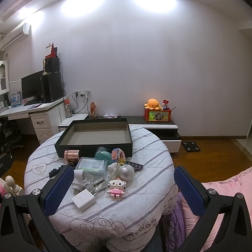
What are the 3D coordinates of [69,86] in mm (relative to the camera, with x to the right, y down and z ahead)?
(-805, -581, 1514)

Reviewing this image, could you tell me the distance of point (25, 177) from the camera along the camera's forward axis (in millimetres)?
278

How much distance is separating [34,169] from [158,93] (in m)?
1.598

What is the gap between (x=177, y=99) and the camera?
159.5 centimetres

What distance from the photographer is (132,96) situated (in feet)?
5.229

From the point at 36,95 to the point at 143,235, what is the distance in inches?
77.11

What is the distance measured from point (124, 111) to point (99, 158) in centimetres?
136.1

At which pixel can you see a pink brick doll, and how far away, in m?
(116,188), 0.265 m

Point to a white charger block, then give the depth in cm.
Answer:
[84,200], 22.5 cm

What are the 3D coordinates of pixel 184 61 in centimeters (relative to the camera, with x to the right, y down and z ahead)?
(82.2, -91.6, 137.3)

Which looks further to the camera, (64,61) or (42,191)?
(64,61)

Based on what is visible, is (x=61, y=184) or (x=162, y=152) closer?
(x=61, y=184)

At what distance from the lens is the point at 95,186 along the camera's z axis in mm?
274

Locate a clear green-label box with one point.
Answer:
(91, 166)

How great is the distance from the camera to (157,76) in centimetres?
147.6

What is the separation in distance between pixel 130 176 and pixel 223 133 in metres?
2.468

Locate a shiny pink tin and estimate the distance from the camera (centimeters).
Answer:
[71, 155], 34.5 centimeters

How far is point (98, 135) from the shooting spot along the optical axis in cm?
54.4

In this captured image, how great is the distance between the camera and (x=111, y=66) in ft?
4.684

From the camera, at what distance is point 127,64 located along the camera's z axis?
1.419 m

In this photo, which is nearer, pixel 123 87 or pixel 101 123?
pixel 101 123
